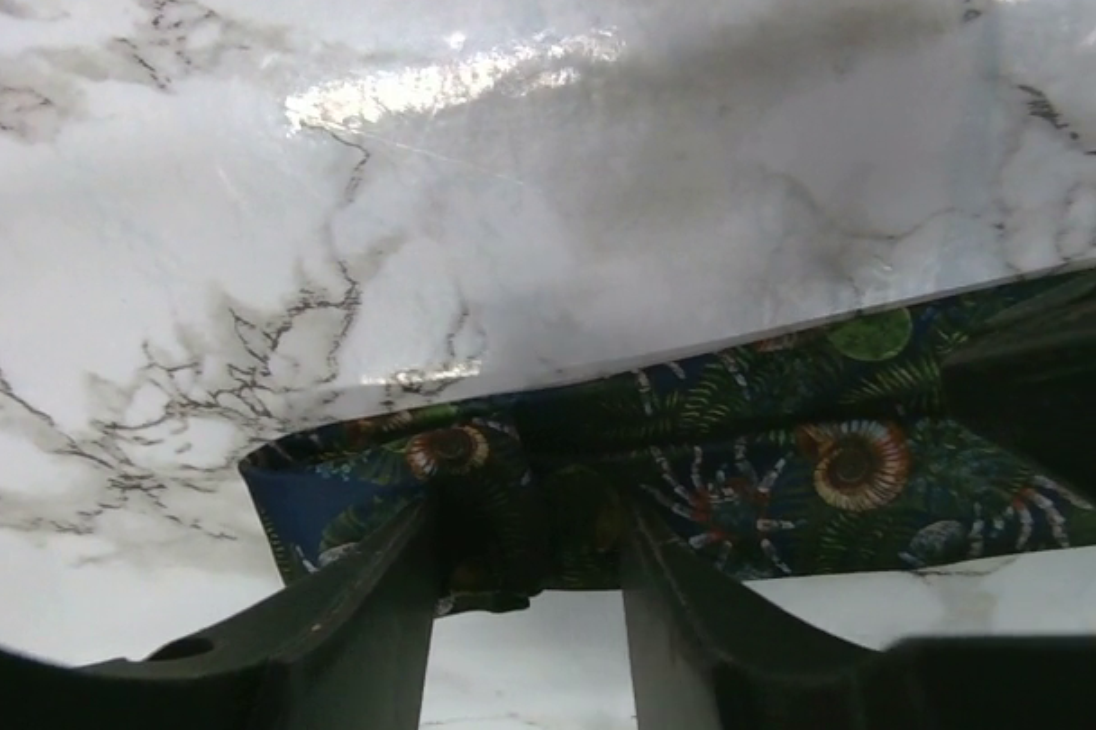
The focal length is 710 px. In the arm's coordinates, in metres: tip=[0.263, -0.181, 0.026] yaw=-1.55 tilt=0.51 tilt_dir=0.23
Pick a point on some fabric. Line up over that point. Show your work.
Fabric: at (801, 455)
Where the gripper would land: (526, 517)
Offset right in the image ≈ 0.055 m
Offset up in the image ≈ 0.016 m
Image right, in the arm's axes = (cos(yaw), sin(yaw)) = (cos(-1.55), sin(-1.55)) = (0.021, -1.000)
Image up, in the arm's axes = (-sin(yaw), cos(yaw)) = (1.000, 0.021)
Move = offset right · image right + offset up · image up = 0.055 · (0.021, -1.000) + 0.016 · (1.000, 0.021) = (0.017, -0.055) m
Target = tip + move = (0.263, -0.181) + (0.017, -0.055) = (0.280, -0.236) m
Distance to move = √(0.017² + (-0.055)²) = 0.058 m
Lined up before moving (within 0.02 m)? 0.058 ≥ 0.02, so no
